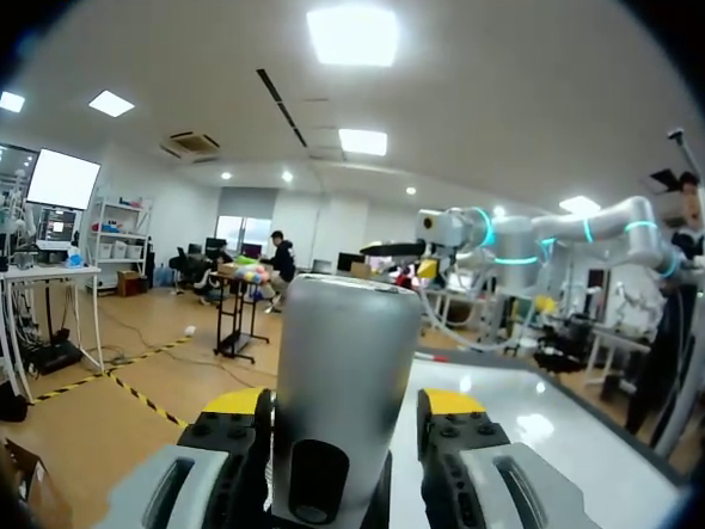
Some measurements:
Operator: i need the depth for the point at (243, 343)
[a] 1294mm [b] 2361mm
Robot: b
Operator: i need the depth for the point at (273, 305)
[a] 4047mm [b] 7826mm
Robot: a
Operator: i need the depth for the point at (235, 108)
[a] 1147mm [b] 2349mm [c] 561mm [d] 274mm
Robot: b
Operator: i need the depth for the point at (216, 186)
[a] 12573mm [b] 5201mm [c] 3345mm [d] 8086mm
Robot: b
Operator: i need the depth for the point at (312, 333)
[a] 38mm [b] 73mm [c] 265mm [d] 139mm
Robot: b
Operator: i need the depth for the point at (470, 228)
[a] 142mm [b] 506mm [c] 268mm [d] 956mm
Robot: b
